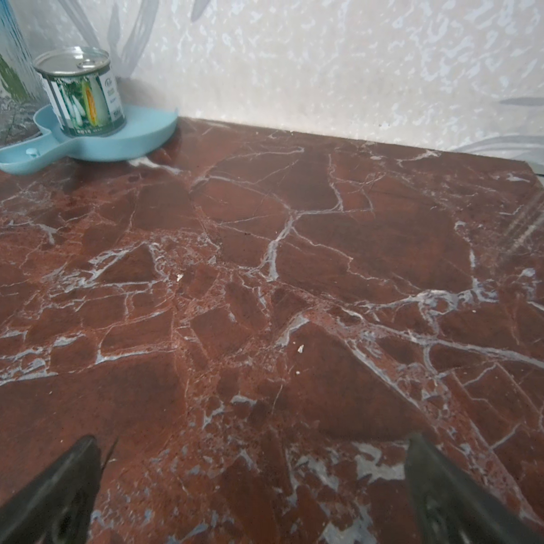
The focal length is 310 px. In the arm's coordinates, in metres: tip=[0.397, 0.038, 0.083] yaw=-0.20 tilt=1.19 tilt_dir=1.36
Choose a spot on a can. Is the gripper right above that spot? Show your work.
Can: pixel (74, 70)
Spot straight below the gripper: (246, 493)
Offset right in the picture ≈ -0.176 m
Offset up in the picture ≈ 0.316 m
Picture right, in the arm's axes = (cos(yaw), sin(yaw)) = (cos(-0.20), sin(-0.20)) = (0.980, -0.199)
Picture up, in the arm's axes = (-sin(yaw), cos(yaw)) = (0.199, 0.980)
Move = offset right × picture right + offset up × picture up = -0.176 × (0.980, -0.199) + 0.316 × (0.199, 0.980) = (-0.110, 0.345) m
Target = tip + move = (0.397, 0.038) + (-0.110, 0.345) = (0.287, 0.383) m
Length of the move = √((-0.110)² + 0.345²) = 0.362 m
Lined up (within 0.02 m)? 0.362 ≥ 0.02, so no
